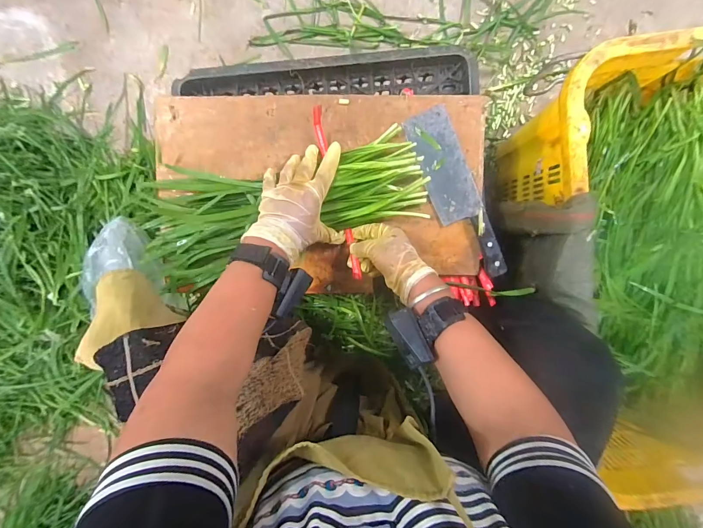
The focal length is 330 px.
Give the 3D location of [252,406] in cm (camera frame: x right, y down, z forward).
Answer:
(-12.3, 18.0, 42.3)

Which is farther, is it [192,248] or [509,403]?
[192,248]

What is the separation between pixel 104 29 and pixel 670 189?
1.256m

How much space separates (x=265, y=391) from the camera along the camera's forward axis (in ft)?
1.424

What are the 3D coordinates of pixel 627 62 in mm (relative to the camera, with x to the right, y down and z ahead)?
(394, -287, 464)

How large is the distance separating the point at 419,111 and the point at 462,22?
0.473 m

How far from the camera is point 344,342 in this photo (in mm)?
705

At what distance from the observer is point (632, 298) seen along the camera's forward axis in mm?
601

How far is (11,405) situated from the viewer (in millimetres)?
884

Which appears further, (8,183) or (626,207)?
(8,183)

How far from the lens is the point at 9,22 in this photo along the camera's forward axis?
0.859 metres

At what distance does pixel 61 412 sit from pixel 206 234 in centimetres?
76.3

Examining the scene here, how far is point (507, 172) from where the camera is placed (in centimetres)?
72.6

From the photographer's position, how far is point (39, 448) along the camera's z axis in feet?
3.160

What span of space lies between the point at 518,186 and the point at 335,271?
0.421m

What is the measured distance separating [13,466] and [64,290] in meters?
0.614

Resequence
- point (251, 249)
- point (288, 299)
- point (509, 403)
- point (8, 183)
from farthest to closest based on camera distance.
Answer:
point (8, 183) > point (288, 299) > point (251, 249) > point (509, 403)

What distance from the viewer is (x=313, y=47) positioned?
2.694ft

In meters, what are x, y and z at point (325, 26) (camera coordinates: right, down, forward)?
(-0.061, -0.566, 0.815)

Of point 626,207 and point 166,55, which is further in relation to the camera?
point 166,55

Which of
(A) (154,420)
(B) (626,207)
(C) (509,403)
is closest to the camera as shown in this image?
(A) (154,420)

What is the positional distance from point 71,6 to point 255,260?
0.938m

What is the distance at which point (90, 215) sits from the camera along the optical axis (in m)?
0.785
